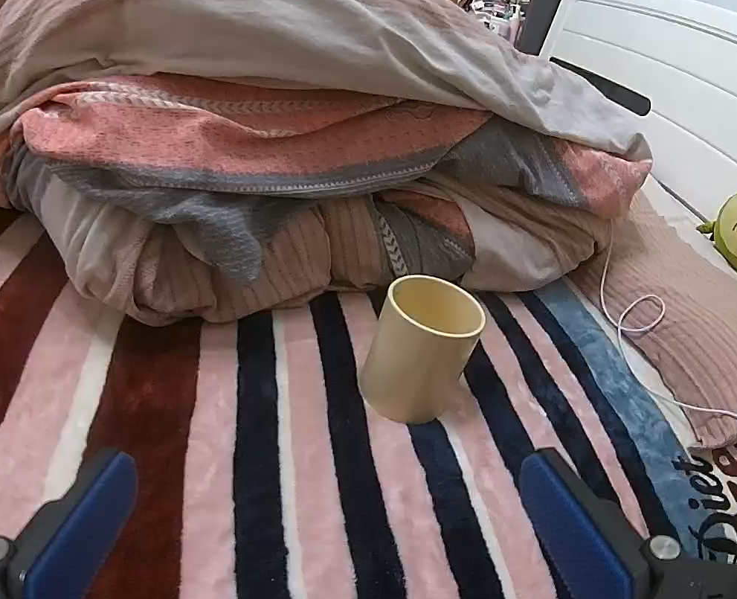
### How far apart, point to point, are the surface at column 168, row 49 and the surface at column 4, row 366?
30.4 centimeters.

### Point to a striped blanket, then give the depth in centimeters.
column 257, row 484, 28.0 centimeters

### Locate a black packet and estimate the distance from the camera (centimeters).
There isn't a black packet in this view.

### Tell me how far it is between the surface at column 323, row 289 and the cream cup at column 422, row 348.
16.7 centimeters.

